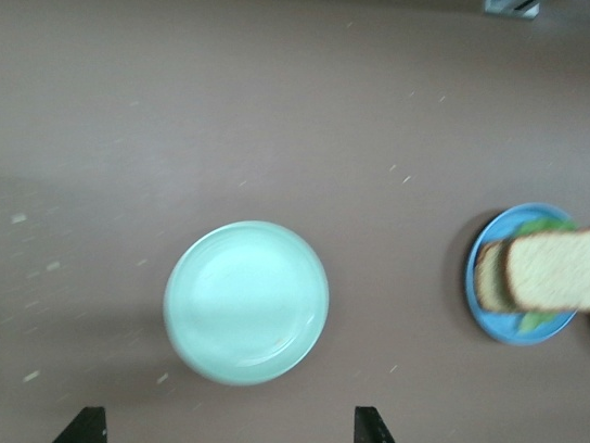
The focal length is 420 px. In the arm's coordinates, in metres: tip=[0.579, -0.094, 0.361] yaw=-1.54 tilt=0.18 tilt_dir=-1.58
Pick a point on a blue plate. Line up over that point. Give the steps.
Blue plate: at (246, 300)
Going straight down, the gripper lands at: (197, 280)
Error right in the image ≈ 0.060 m
Error up in the image ≈ -0.028 m
Image right, in the arm's axes = (cos(yaw), sin(yaw)) = (cos(-1.54), sin(-1.54)) = (0.031, -1.000)
Image up, in the arm's axes = (-sin(yaw), cos(yaw)) = (1.000, 0.031)
Move = error right × image right + error up × image up = 0.060 × (0.031, -1.000) + (-0.028) × (1.000, 0.031) = (-0.026, -0.061) m
Target = tip + move = (0.579, -0.094) + (-0.026, -0.061) = (0.553, -0.155) m
Distance to move = √((-0.026)² + (-0.061)²) = 0.066 m
Lined up to begin with (within 0.02 m)? 0.066 ≥ 0.02, so no
